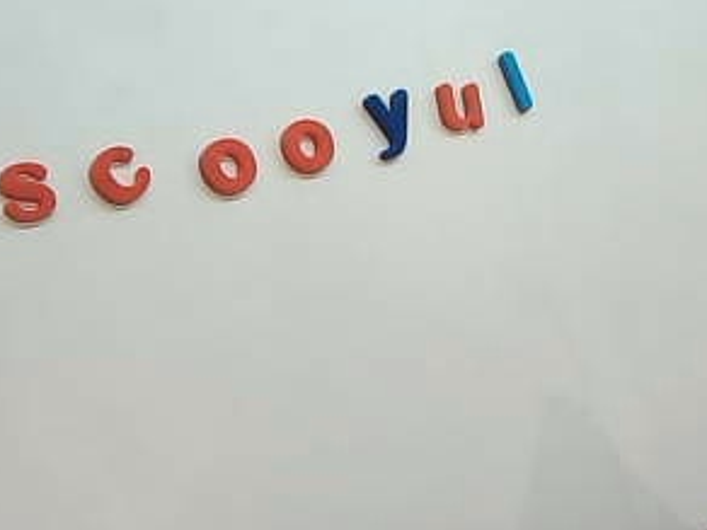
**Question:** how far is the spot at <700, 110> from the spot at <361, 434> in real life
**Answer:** 275mm

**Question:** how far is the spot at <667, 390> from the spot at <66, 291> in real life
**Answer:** 294mm

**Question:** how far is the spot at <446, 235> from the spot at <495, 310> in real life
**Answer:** 42mm

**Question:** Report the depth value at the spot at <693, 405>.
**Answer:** 553mm

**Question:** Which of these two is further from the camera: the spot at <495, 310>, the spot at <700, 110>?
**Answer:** The spot at <700, 110>

